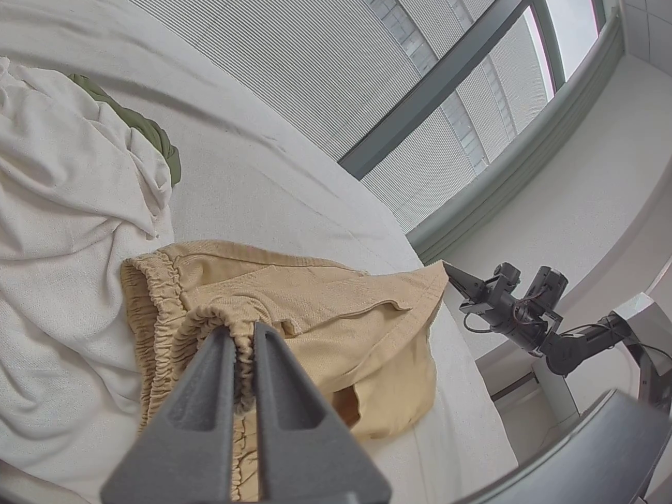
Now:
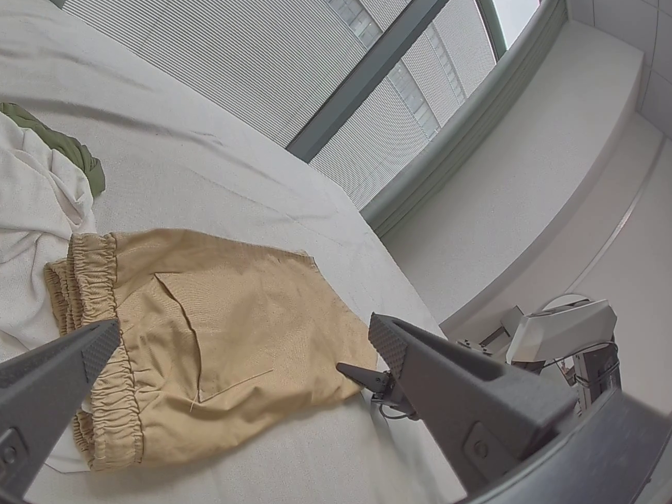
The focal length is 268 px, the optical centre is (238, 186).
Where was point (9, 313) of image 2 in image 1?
[73, 320]
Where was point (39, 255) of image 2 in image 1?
[116, 248]
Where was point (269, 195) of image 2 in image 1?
[330, 208]
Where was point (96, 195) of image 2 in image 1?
[173, 185]
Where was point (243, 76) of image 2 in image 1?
[303, 85]
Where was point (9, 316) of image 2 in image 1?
[72, 325]
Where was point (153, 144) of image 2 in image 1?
[224, 141]
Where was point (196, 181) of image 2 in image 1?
[266, 184]
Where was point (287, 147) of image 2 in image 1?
[340, 163]
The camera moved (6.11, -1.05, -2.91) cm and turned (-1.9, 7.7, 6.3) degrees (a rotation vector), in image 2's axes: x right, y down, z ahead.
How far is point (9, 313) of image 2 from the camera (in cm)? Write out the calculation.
Same point in image 1: (73, 320)
Lens distortion: too large to triangulate
Depth ≈ 13.0 cm
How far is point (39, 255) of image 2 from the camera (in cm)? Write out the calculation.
Same point in image 1: (116, 248)
Lens distortion: too large to triangulate
Depth ≈ 16.7 cm
